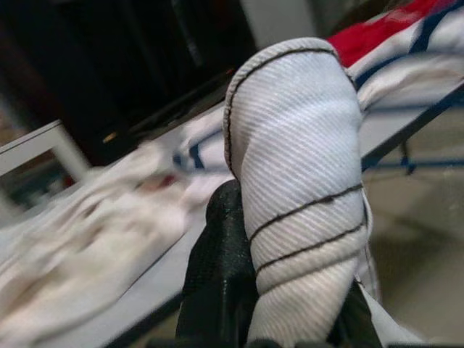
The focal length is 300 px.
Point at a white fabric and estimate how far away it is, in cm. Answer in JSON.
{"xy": [292, 114], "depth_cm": 5.5}
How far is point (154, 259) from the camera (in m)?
0.30
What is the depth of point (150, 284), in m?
0.27
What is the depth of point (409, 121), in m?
0.33
